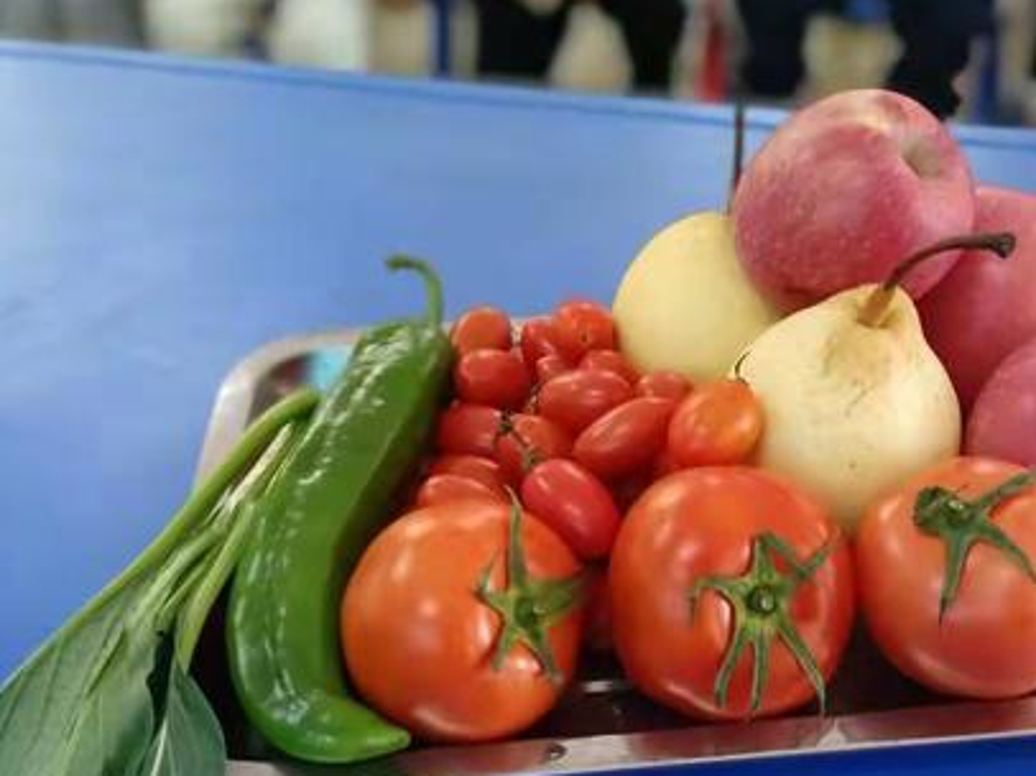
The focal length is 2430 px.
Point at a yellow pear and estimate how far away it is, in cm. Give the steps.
Pixel: (856, 394)
Edge pixels: (807, 488), (927, 248)
Size in pixels = √((927 - 807)² + (488 - 248)²) = 268 px
Actual size ≈ 8.6 cm
Depth = focal length × actual size / size in pixels = 2430 × 8.6 / 268 = 78.0 cm
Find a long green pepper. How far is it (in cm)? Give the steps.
Pixel: (330, 539)
Edge pixels: (274, 744), (412, 264)
Size in pixels = √((412 - 274)² + (744 - 264)²) = 499 px
Actual size ≈ 15.7 cm
Depth = focal length × actual size / size in pixels = 2430 × 15.7 / 499 = 76.5 cm
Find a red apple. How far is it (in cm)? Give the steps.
Pixel: (851, 197)
Edge pixels: (741, 251), (958, 146)
Size in pixels = √((958 - 741)² + (251 - 146)²) = 241 px
Actual size ≈ 7.9 cm
Depth = focal length × actual size / size in pixels = 2430 × 7.9 / 241 = 79.7 cm
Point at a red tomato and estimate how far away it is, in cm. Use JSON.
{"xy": [993, 583], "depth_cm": 73.0}
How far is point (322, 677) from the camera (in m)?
0.73
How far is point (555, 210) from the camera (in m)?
1.15
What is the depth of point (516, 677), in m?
0.72
